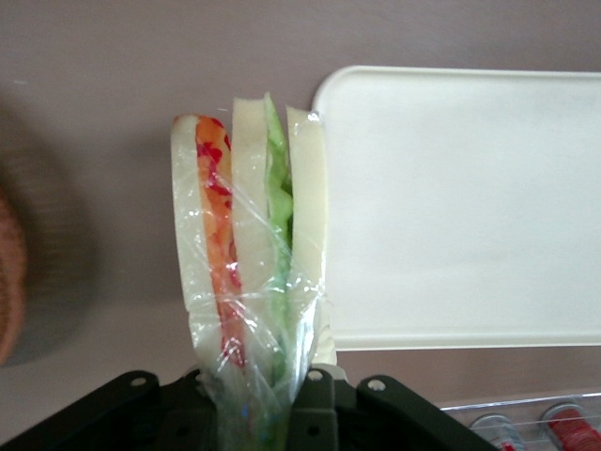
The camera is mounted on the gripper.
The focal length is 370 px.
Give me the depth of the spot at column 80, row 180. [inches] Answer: ~11.9 inches
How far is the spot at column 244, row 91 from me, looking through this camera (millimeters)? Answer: ~284 millimeters
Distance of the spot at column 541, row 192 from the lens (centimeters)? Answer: ~32.7 centimeters
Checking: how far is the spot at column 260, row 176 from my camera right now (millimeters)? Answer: ~129 millimeters
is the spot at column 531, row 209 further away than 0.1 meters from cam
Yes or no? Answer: yes
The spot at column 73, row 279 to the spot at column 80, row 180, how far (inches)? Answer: ~3.8 inches
